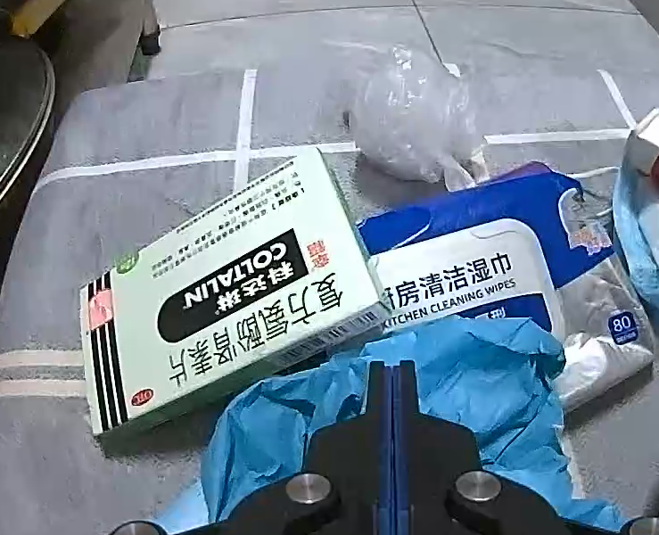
In this image, the depth of the crumpled blue nitrile glove at (483, 377) is roughly 17.2 centimeters.
From the viewpoint of this photo, pixel (324, 44) is 74.1 centimeters away.
In camera coordinates, the green-and-white cardboard medicine box at (225, 288) has a depth of 19.7 centimeters.
Depth comparison of pixel (92, 226) and pixel (445, 296): the farther is pixel (92, 226).
The estimated depth of pixel (340, 158) from the camera is 29.5 centimeters.
Measured from the camera, pixel (107, 264) is 25.9 centimeters away.
As for pixel (637, 315) and pixel (367, 152), the farther away is pixel (367, 152).
